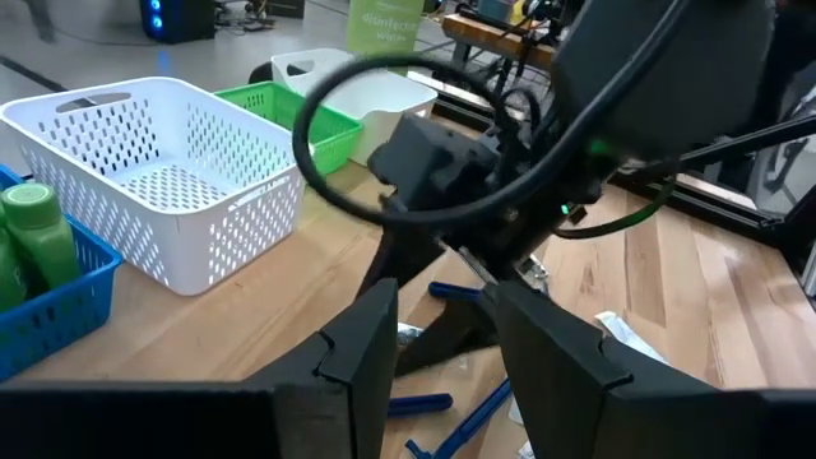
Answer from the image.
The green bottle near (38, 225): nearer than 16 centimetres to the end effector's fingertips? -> no
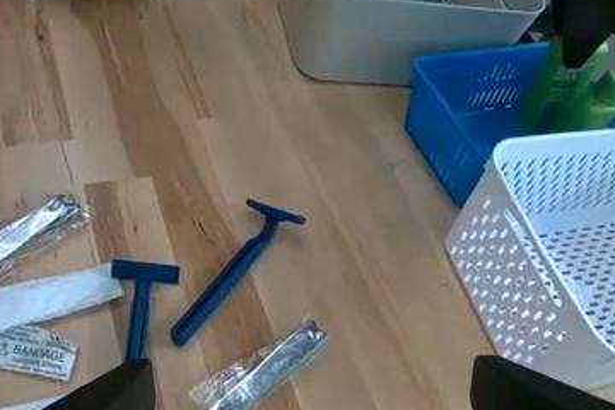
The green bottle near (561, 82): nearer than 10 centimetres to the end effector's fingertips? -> no
